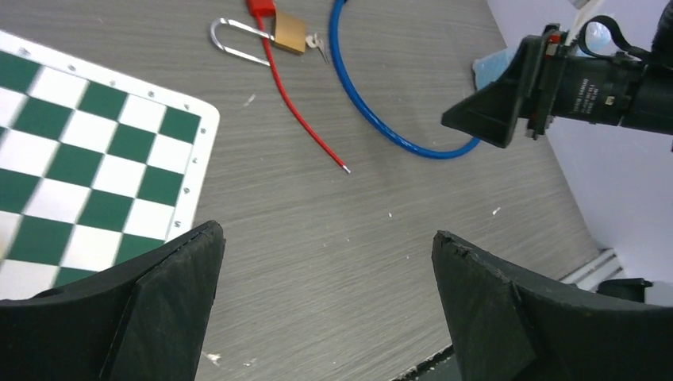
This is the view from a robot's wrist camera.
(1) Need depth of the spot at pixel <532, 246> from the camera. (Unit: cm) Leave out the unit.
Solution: 61.9
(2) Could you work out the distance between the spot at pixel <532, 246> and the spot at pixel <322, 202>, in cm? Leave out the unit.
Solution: 42.7
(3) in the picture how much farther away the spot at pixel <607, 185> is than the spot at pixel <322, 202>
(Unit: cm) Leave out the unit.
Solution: 28.8
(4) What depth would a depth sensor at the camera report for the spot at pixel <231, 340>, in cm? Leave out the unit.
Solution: 33.5
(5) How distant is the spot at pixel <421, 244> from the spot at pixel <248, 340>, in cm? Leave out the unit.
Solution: 26.8
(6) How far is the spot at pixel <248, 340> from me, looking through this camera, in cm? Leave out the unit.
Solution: 34.3
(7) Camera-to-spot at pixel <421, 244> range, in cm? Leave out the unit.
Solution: 49.2
